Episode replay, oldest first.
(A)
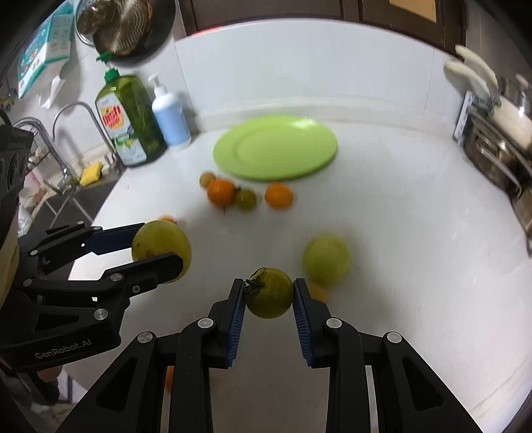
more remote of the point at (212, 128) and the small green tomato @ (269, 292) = point at (212, 128)
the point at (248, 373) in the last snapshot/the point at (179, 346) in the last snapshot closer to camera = point at (179, 346) in the last snapshot
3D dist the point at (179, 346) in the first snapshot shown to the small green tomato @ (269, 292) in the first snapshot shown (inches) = 2.2
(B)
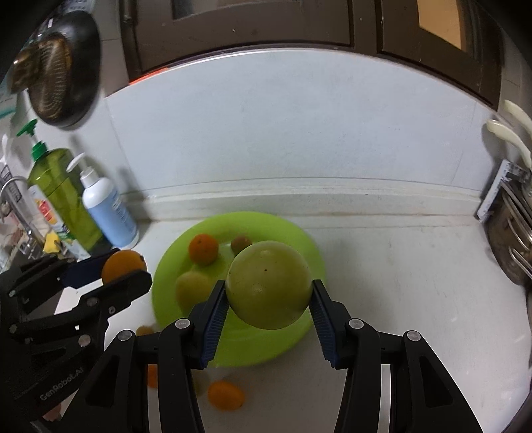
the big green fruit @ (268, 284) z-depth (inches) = 3.7
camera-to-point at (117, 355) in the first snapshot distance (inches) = 6.4
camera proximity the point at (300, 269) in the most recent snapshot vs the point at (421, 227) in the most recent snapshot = point at (300, 269) in the most recent snapshot
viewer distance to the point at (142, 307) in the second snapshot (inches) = 9.3
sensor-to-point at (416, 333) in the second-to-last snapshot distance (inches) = 6.0
